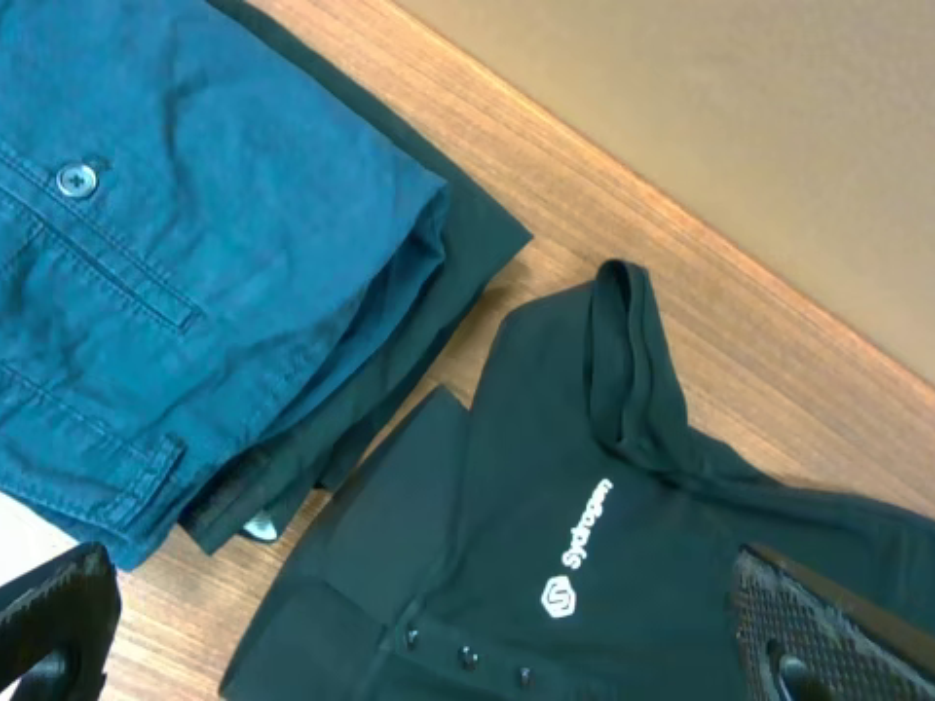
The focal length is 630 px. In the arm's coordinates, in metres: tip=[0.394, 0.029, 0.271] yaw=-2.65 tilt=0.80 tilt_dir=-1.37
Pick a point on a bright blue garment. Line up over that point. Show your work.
Bright blue garment: pixel (112, 217)
Spot straight below the gripper: (277, 551)
Error right in the image ≈ -0.089 m
Error up in the image ≈ 0.136 m
Image right, in the arm's axes = (cos(yaw), sin(yaw)) = (cos(-2.65), sin(-2.65)) = (-0.882, -0.472)
Image up, in the arm's axes = (-sin(yaw), cos(yaw)) = (0.472, -0.882)
Move = error right × image right + error up × image up = -0.089 × (-0.882, -0.472) + 0.136 × (0.472, -0.882) = (0.143, -0.078) m
New position = tip + move = (0.394, 0.029) + (0.143, -0.078) = (0.537, -0.049) m
Distance to move = √(0.143² + (-0.078)²) = 0.163 m
Lined up before moving (within 0.02 m)? 0.163 ≥ 0.02, so no
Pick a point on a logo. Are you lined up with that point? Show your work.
Logo: pixel (558, 600)
Spot straight below the gripper: (277, 551)
Error right in the image ≈ 0.171 m
Error up in the image ≈ -0.027 m
Image right, in the arm's axes = (cos(yaw), sin(yaw)) = (cos(-2.65), sin(-2.65)) = (-0.882, -0.472)
Image up, in the arm's axes = (-sin(yaw), cos(yaw)) = (0.472, -0.882)
Move = error right × image right + error up × image up = 0.171 × (-0.882, -0.472) + (-0.027) × (0.472, -0.882) = (-0.164, -0.057) m
New position = tip + move = (0.394, 0.029) + (-0.164, -0.057) = (0.230, -0.028) m
Distance to move = √((-0.164)² + (-0.057)²) = 0.174 m
Lined up (within 0.02 m)? 0.174 ≥ 0.02, so no
